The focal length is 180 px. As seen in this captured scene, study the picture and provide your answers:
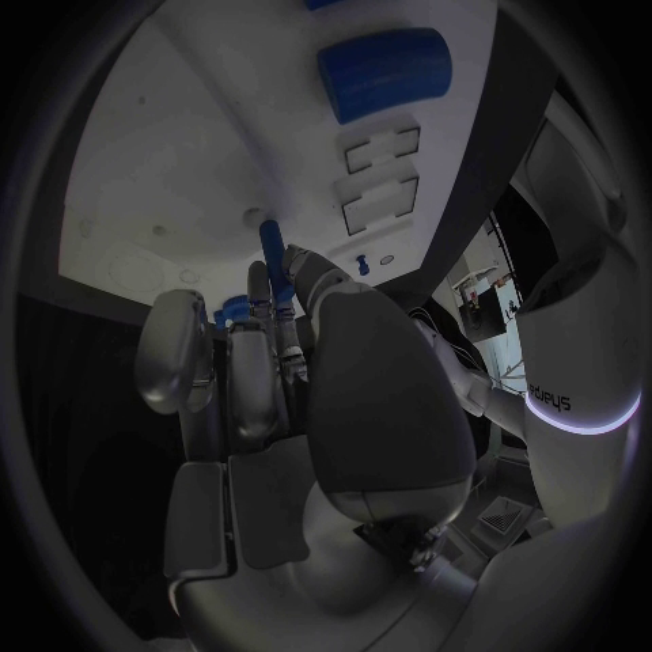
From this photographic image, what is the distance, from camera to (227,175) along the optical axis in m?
0.089

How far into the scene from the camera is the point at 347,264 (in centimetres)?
23.8

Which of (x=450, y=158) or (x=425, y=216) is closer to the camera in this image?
(x=450, y=158)

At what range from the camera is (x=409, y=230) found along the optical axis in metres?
0.205

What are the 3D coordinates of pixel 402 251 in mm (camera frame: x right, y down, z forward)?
(123, -87, 250)

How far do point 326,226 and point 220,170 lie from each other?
111 millimetres

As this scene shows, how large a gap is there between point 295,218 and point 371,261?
0.141 meters

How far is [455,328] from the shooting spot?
4.164ft

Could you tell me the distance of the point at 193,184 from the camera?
0.269 feet

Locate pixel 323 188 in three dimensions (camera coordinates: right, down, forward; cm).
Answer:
(0.3, -8.8, 13.2)

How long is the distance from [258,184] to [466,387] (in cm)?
65.9

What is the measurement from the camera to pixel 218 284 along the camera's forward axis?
203 mm

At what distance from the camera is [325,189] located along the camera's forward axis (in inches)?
5.24

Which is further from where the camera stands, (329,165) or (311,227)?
(311,227)

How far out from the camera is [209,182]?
0.087 metres

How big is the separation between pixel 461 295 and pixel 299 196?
1872mm

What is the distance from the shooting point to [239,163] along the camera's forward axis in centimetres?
8.6

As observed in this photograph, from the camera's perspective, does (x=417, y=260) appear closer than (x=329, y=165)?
No

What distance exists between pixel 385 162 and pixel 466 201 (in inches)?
6.25

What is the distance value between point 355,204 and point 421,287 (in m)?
0.412

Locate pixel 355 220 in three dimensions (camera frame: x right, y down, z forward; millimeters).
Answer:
(30, -72, 147)

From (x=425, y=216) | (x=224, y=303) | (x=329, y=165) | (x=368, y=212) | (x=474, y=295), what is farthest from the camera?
(x=474, y=295)

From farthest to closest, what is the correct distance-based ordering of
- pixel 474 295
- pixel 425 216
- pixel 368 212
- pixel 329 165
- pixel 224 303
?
pixel 474 295 > pixel 224 303 > pixel 425 216 > pixel 368 212 > pixel 329 165
